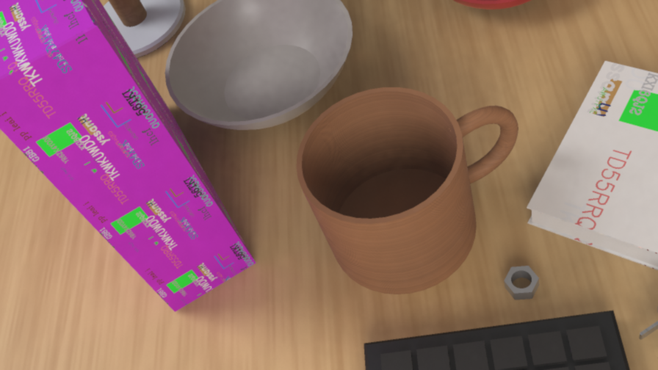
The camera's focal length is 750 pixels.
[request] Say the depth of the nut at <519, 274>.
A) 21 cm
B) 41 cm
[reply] B) 41 cm
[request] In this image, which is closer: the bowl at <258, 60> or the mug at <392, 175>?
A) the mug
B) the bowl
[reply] A) the mug
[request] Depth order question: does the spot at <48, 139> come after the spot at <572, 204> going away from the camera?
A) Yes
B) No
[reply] B) No
